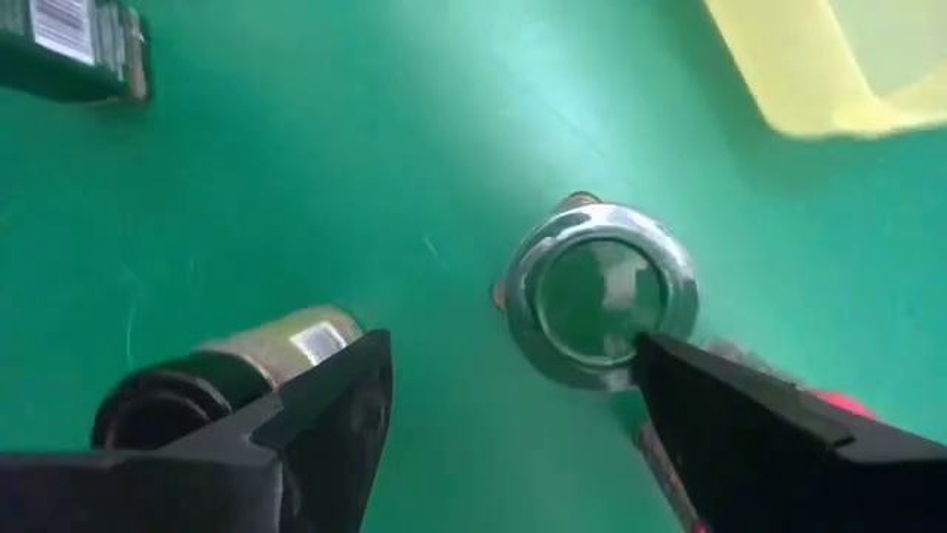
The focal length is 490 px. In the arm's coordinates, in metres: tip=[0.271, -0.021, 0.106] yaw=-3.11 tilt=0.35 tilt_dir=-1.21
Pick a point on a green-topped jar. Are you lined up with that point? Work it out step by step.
Green-topped jar: at (601, 293)
Spot straight below the gripper: (526, 349)
Offset right in the image ≈ 0.016 m
Offset up in the image ≈ 0.013 m
Image right, in the arm's axes = (cos(yaw), sin(yaw)) = (cos(-3.11), sin(-3.11)) = (-1.000, -0.032)
Image up, in the arm's axes = (-sin(yaw), cos(yaw)) = (0.032, -1.000)
Move = offset right * image right + offset up * image up = 0.016 * (-1.000, -0.032) + 0.013 * (0.032, -1.000) = (-0.016, -0.014) m
Target = tip + move = (0.271, -0.021) + (-0.016, -0.014) = (0.255, -0.035) m
Length of the move = sqrt((-0.016)^2 + (-0.014)^2) = 0.021 m
Lined up (within 0.02 m)? 0.021 >= 0.02, so no
